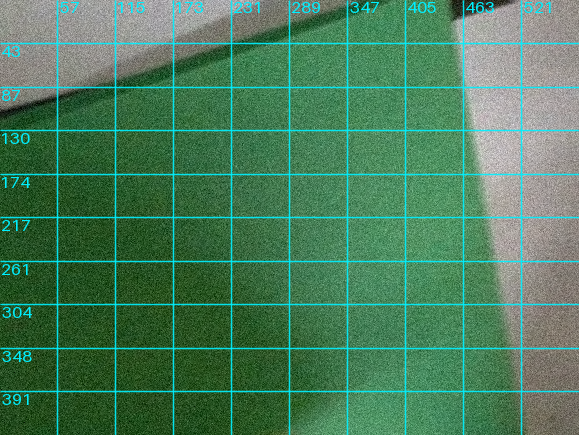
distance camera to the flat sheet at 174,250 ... 86 millimetres
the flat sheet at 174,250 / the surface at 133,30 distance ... 24 millimetres
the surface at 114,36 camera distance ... 83 millimetres
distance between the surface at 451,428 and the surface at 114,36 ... 84 millimetres
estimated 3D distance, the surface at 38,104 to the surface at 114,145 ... 8 millimetres
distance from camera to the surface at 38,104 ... 78 millimetres
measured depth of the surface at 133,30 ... 84 millimetres
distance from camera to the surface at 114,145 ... 80 millimetres
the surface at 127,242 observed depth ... 82 millimetres
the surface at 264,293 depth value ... 96 millimetres
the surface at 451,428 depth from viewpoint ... 128 millimetres
